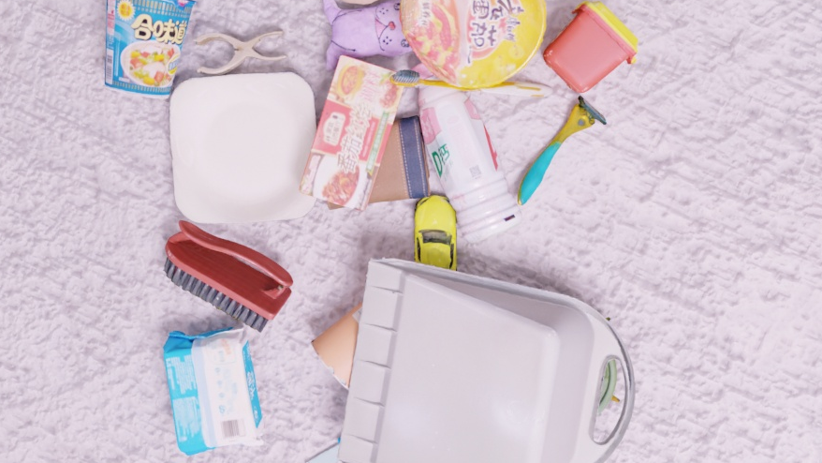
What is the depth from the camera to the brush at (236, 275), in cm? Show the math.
Opposite edges: (167, 239), (283, 306)
True size across the view ~ 14.5 cm
Size in the image = sqrt((283 - 167)**2 + (306 - 239)**2) = 134 px
Focal length ~ 860 px
Distance from the camera = focal length * true size / size in the image = 860 * 14.5 / 134 = 93.1 cm
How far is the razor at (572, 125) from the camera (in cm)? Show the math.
Opposite edges: (518, 200), (602, 116)
True size across the view ~ 12.9 cm
Size in the image = sqrt((602 - 518)**2 + (200 - 116)**2) = 119 px
Distance from the camera = focal length * true size / size in the image = 860 * 12.9 / 119 = 93.2 cm
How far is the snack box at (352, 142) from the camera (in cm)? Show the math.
Opposite edges: (374, 65), (329, 203)
True size across the view ~ 15.5 cm
Size in the image = sqrt((374 - 329)**2 + (203 - 65)**2) = 145 px
Distance from the camera = focal length * true size / size in the image = 860 * 15.5 / 145 = 91.9 cm
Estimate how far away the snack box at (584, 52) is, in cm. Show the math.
Opposite edges: (560, 77), (620, 20)
True size across the view ~ 8.6 cm
Size in the image = sqrt((620 - 560)**2 + (77 - 20)**2) = 83 px
Distance from the camera = focal length * true size / size in the image = 860 * 8.6 / 83 = 89.1 cm
